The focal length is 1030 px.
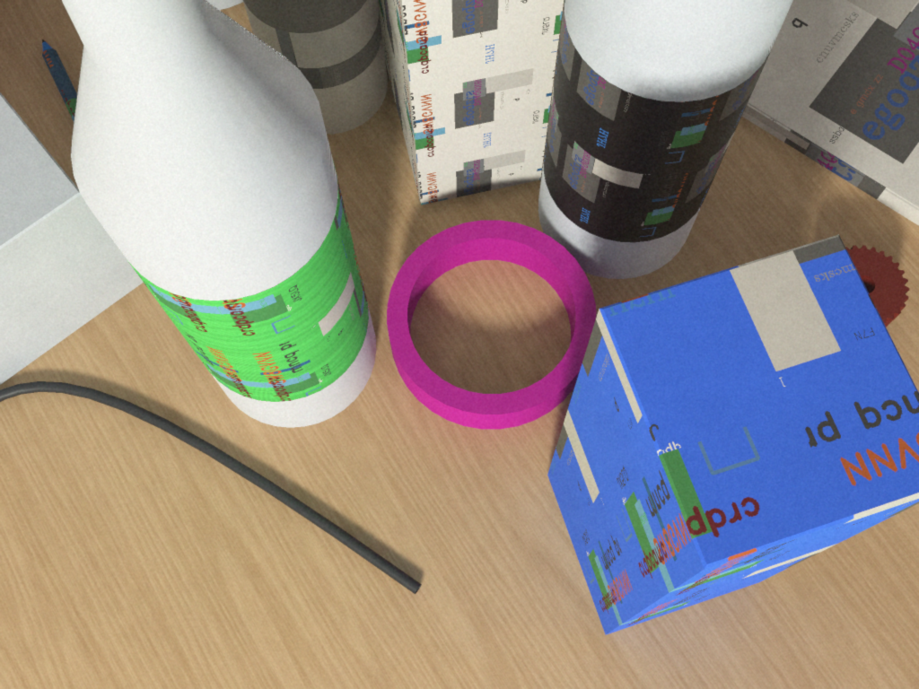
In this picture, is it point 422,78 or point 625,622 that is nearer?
point 625,622

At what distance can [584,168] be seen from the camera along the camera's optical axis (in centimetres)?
41.6

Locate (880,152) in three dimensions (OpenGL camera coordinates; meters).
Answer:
(0.207, 0.094, -0.505)

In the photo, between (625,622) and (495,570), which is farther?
(495,570)

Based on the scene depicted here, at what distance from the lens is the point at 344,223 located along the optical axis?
0.36 metres

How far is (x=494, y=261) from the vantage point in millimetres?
499

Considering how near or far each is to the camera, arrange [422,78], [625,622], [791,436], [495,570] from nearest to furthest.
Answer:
[791,436] < [625,622] < [422,78] < [495,570]

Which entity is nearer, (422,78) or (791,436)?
(791,436)

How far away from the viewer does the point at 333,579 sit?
0.45 metres

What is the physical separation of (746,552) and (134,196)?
18.8 centimetres

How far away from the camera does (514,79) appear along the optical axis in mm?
427

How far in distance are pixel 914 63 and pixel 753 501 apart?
35.9 cm

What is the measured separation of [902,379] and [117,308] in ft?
1.18

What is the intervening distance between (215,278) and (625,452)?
134 mm

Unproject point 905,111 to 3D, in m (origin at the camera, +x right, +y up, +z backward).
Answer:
(0.223, 0.116, -0.513)

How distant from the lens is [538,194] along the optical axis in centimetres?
51.2

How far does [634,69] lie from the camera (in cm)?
34.4

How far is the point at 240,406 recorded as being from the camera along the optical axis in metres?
0.47

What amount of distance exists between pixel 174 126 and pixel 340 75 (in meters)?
0.23

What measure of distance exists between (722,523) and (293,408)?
0.23m

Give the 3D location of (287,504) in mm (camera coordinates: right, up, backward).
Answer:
(-76, -71, -455)

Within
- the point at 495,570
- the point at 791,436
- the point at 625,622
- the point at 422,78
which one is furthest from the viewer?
the point at 495,570

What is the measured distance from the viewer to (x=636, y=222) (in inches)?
17.32
